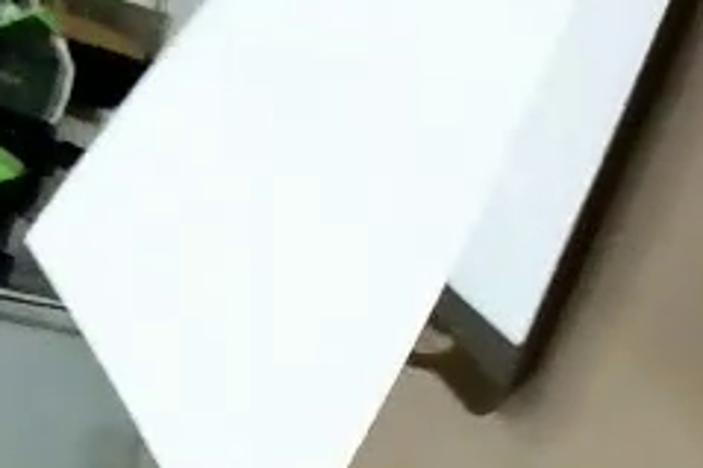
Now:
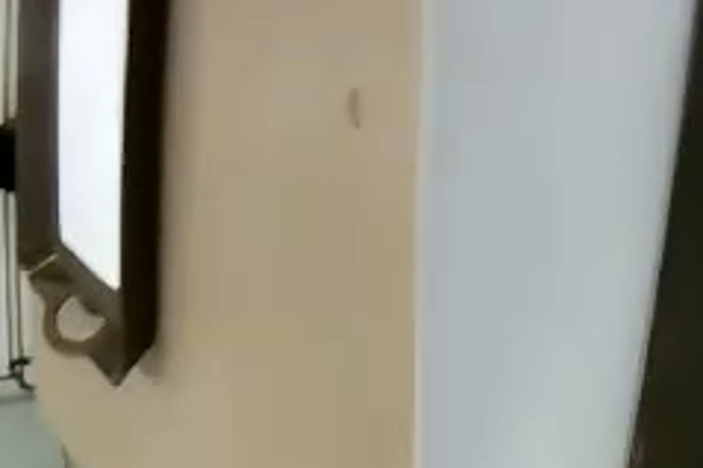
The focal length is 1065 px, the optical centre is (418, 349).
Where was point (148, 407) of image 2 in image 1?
[492, 449]
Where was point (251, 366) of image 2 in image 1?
[682, 453]
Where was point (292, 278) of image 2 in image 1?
out of view
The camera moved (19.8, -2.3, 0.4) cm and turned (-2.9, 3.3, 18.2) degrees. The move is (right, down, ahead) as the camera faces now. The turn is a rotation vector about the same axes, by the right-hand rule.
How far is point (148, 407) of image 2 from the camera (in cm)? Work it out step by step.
Same point in image 1: (492, 449)
Lens distortion: small
Without the rotation = (492, 449) rotated by (2.9, -3.3, -18.2) degrees = (450, 377)
Shift in x = 450 - 148 = 302 px
Pixels from centre = 450 - 418 = 32 px
Depth = (focal length · move right - pixels from centre · move ahead) / shift = (1065 · 19.8 - 32 · 0.4) / 302 = (21087 - 12.8) / 302 = 21074.2 / 302 = 69.8 cm
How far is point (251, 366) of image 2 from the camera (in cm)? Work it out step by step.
Same point in image 1: (682, 453)
Lens distortion: small
Without the rotation = (682, 453) rotated by (2.9, -3.3, -18.2) degrees = (629, 322)
Shift in x = 629 - 251 = 378 px
Pixels from centre = 629 - 418 = 211 px
Depth = (focal length · move right - pixels from centre · move ahead) / shift = (1065 · 19.8 - 211 · 0.4) / 378 = (21087 - 84.4) / 378 = 21002.6 / 378 = 55.6 cm
